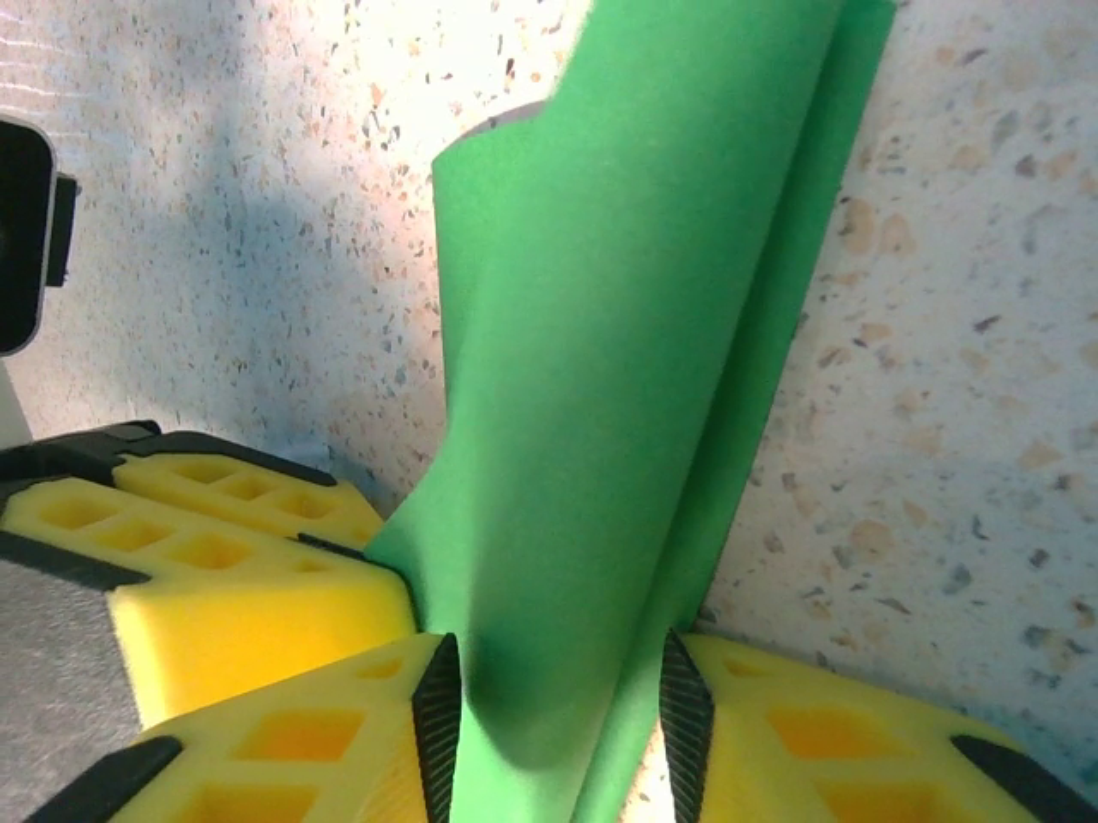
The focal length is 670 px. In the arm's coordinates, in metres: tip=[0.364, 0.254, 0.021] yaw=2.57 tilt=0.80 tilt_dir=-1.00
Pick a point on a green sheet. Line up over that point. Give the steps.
Green sheet: at (604, 223)
Where the gripper would land: (561, 667)
Error right in the image ≈ 0.010 m
Error up in the image ≈ 0.059 m
Image right, in the arm's axes = (cos(yaw), sin(yaw)) = (cos(2.57), sin(2.57)) = (-0.841, 0.541)
Image up, in the arm's axes = (-sin(yaw), cos(yaw)) = (-0.541, -0.841)
Move = error right × image right + error up × image up = 0.010 × (-0.841, 0.541) + 0.059 × (-0.541, -0.841) = (-0.040, -0.044) m
Target = tip + move = (0.364, 0.254) + (-0.040, -0.044) = (0.324, 0.210) m
Length of the move = √((-0.040)² + (-0.044)²) = 0.059 m
Lined up already (within 0.02 m)? 0.059 ≥ 0.02, so no
